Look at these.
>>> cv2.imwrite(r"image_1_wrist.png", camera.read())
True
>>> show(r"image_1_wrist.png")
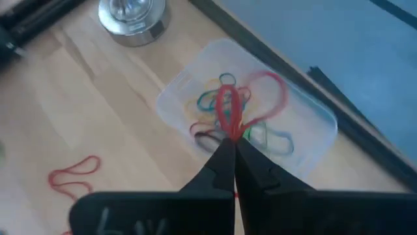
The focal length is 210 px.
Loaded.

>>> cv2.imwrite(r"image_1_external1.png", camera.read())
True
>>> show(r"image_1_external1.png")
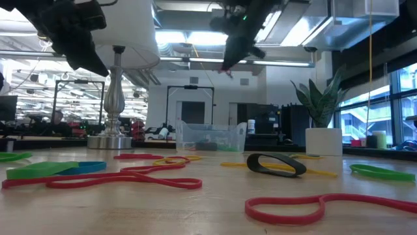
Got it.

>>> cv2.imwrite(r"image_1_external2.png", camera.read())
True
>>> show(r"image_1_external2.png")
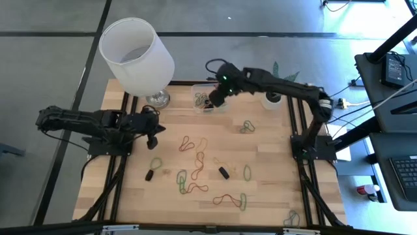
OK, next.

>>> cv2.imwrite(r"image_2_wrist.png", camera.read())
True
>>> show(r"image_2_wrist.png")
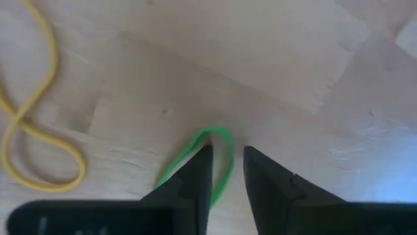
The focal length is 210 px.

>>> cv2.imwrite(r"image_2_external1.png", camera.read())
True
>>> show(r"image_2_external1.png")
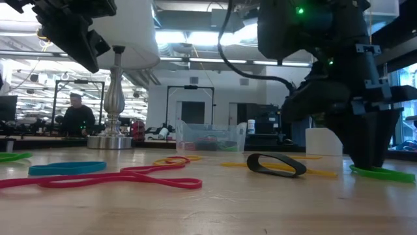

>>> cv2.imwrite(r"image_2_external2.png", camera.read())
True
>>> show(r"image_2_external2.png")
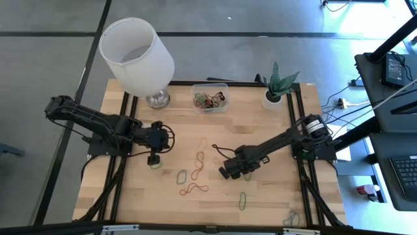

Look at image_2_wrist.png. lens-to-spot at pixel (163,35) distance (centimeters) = 7.8
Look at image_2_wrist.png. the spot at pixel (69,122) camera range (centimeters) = 8.5
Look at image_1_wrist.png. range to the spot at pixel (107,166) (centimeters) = 33.3
